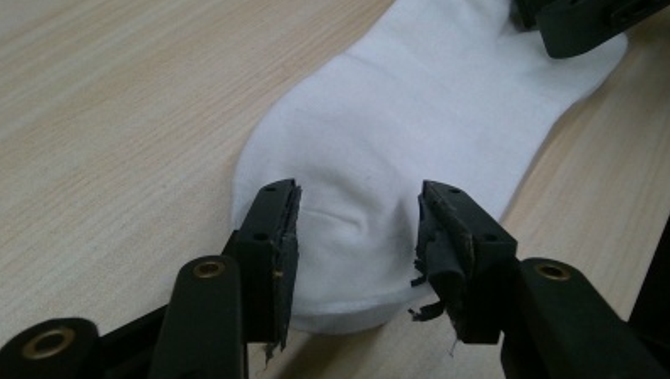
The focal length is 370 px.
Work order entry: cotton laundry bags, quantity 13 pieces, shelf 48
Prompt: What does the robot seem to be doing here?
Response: Handling a sock, perhaps to fold it

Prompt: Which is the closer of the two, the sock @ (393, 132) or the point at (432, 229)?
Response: the point at (432, 229)

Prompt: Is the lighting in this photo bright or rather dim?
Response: Rather dim

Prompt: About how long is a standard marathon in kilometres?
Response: About 42 kilometres

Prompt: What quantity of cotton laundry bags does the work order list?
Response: 13 pieces

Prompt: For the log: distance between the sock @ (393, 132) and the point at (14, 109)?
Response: 12.7 cm

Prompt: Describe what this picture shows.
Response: A white sock lies on a light wood-grain surface, with the worn black fingers of a gripper on either side of its near end and another dark gripper part at the far end.

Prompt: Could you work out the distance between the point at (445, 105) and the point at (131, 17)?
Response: 12.9 cm

